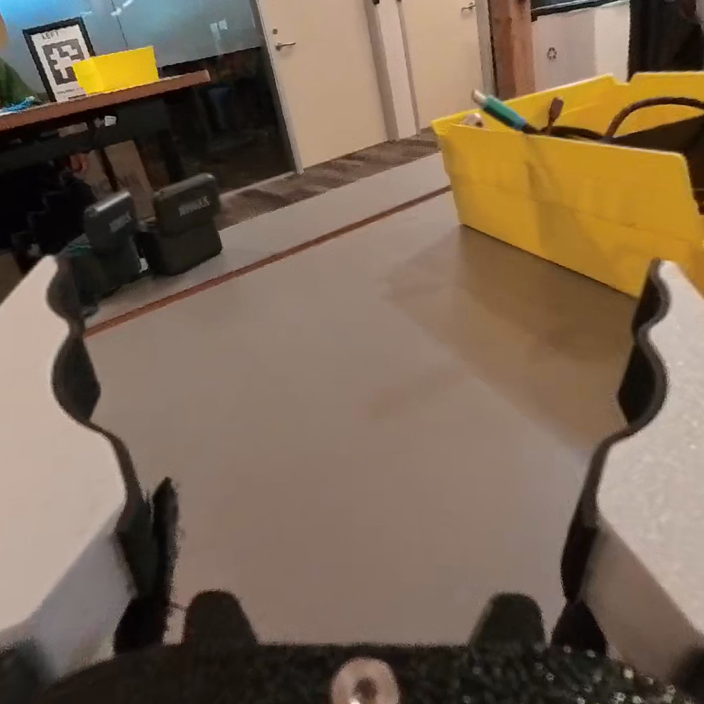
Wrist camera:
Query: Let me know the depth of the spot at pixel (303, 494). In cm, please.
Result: 28.2 centimetres
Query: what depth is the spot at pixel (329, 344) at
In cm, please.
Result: 40.1 centimetres
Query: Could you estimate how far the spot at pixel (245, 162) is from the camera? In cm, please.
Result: 415.0 centimetres
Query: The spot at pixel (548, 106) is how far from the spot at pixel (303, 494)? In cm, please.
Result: 46.2 centimetres
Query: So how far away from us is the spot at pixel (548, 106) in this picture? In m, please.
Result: 0.545 metres
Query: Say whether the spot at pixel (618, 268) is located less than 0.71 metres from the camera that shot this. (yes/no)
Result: Yes
